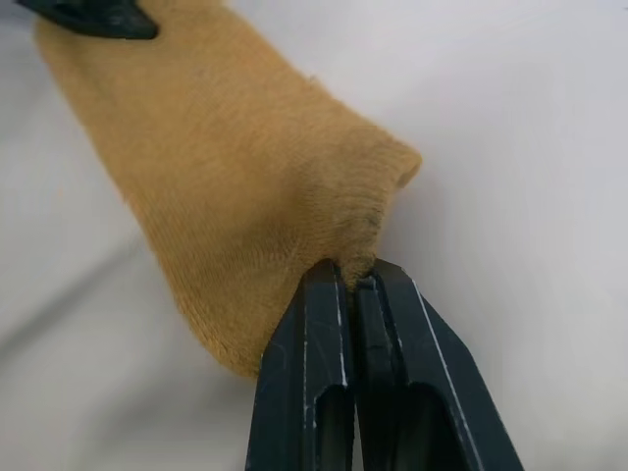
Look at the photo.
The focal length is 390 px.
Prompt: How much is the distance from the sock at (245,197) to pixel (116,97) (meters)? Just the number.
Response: 0.065

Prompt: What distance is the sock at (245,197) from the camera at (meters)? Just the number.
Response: 0.110

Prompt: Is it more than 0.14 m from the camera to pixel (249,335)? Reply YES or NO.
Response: NO.

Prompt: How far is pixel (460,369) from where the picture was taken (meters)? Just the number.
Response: 0.059

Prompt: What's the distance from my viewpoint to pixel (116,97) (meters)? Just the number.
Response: 0.132

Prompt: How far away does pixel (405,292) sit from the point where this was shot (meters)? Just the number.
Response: 0.072

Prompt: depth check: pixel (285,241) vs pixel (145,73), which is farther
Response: pixel (145,73)

